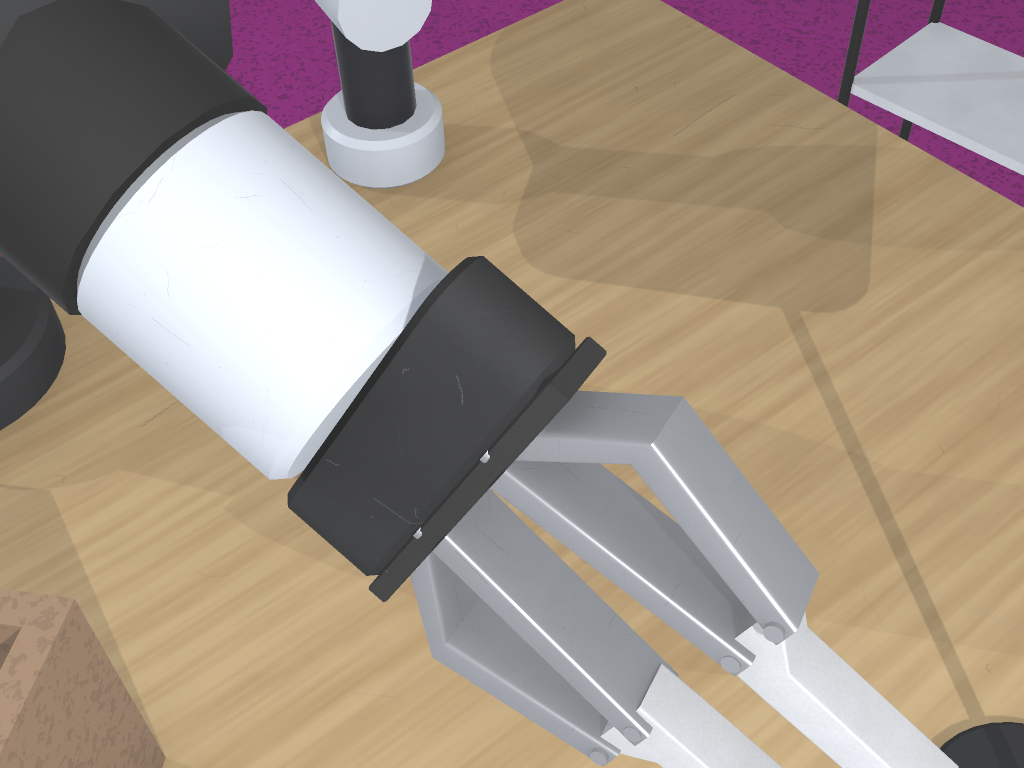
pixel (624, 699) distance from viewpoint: 28.8 cm
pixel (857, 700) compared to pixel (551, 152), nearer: pixel (857, 700)
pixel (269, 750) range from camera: 47.5 cm
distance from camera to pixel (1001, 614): 50.6 cm
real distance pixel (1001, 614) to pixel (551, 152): 37.9 cm
